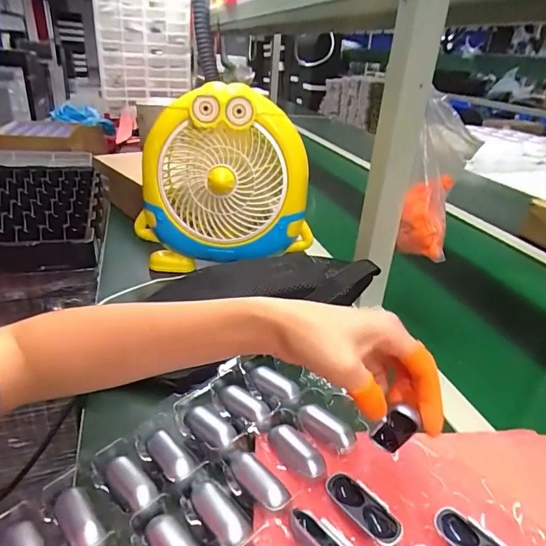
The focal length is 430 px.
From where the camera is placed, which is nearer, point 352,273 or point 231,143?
point 352,273

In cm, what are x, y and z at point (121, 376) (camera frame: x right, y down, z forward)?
(-12.1, 8.3, 33.8)

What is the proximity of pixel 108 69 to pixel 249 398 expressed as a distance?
2286mm

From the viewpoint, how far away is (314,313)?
0.29 meters

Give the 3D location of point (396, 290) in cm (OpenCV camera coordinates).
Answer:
(24.6, 3.5, 84.8)

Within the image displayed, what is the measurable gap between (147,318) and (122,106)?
7.133 feet

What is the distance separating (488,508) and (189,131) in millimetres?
545

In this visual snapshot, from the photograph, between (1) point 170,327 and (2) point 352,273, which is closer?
(1) point 170,327

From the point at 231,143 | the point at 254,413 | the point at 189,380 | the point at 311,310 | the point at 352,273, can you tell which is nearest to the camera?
the point at 311,310

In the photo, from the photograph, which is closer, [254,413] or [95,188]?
[254,413]

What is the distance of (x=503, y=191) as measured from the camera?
1652 millimetres

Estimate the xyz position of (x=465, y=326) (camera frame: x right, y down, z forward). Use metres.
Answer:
(0.388, 0.107, 0.858)

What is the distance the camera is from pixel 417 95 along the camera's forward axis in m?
0.49

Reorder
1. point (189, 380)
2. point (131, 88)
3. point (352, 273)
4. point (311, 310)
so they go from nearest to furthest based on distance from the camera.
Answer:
point (311, 310) < point (189, 380) < point (352, 273) < point (131, 88)

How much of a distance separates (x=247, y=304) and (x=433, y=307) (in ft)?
2.10

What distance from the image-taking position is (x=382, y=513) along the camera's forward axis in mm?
303

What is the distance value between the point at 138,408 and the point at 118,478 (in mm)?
121

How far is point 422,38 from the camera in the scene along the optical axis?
441mm

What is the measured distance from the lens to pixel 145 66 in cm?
227.1

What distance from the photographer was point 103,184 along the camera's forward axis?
959mm

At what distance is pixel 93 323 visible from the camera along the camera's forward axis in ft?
1.07

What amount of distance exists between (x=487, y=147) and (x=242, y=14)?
109.0 centimetres

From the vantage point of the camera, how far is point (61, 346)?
32.4 cm
